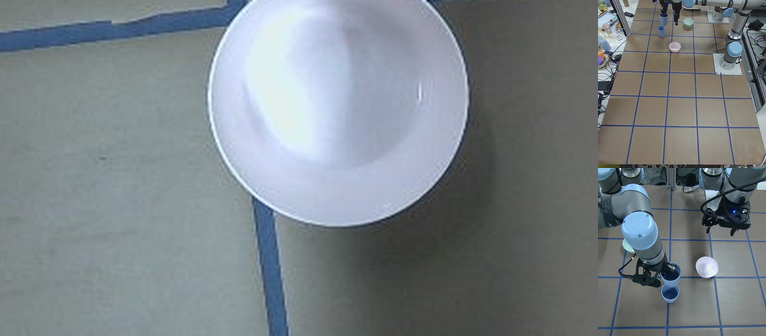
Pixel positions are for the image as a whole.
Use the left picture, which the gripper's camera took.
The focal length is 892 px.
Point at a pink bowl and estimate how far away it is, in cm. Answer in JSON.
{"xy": [339, 95], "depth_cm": 45.0}
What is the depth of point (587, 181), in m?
0.460
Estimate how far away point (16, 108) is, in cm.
45.3
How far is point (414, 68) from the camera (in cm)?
43.9
